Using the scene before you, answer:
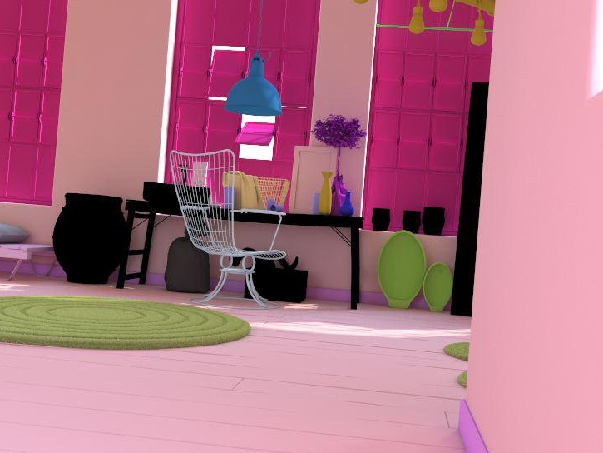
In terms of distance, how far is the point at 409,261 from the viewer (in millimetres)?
7045

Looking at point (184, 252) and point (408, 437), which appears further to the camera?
point (184, 252)

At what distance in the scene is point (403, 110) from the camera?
24.0ft

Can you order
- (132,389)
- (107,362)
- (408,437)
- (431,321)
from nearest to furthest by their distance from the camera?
(408,437) < (132,389) < (107,362) < (431,321)

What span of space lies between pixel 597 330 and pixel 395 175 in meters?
6.33

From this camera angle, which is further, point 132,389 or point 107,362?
point 107,362

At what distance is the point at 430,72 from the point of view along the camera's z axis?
7.31 m

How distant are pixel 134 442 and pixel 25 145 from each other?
20.6ft

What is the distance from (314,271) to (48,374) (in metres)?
4.35

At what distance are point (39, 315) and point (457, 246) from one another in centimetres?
386

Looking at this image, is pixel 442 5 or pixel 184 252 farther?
pixel 184 252

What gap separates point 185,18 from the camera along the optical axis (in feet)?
25.0

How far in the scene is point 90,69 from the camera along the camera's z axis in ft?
24.6

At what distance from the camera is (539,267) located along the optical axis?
58.9 inches

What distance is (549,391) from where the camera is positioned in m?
1.33

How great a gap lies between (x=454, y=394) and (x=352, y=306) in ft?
10.7

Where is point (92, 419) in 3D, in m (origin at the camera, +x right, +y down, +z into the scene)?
(-0.68, 0.63, 2.41)

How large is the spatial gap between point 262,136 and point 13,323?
3920mm

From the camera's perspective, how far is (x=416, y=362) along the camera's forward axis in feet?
13.0

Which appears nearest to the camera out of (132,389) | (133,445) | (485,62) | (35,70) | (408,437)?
(133,445)

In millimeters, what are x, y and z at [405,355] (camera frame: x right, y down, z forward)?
(593, 732, 4201)

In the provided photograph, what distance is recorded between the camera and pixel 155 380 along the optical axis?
120 inches

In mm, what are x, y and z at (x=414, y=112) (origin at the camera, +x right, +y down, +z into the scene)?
(1124, -1128, 7309)
